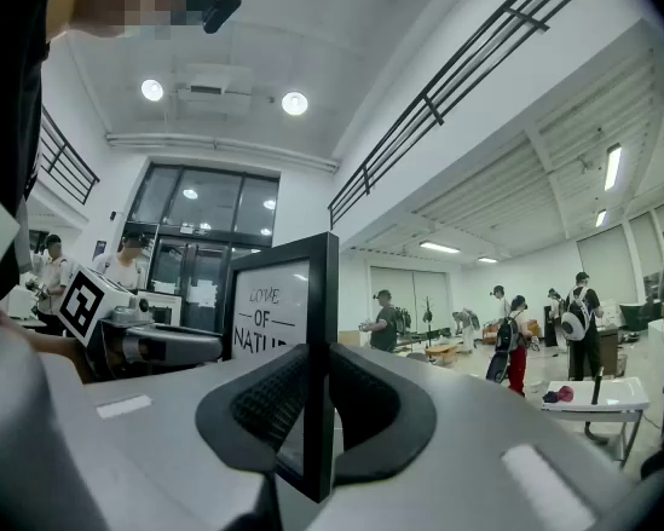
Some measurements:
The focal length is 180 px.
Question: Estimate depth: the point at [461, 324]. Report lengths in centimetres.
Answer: Around 480.9 cm.

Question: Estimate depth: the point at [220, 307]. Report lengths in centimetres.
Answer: Around 331.7 cm.

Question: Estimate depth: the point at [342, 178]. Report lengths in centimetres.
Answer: Around 413.1 cm.

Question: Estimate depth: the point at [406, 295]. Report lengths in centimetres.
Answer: Around 512.3 cm.

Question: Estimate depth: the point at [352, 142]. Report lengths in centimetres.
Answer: Around 377.5 cm.

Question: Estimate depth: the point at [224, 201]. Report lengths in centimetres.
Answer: Around 374.0 cm.

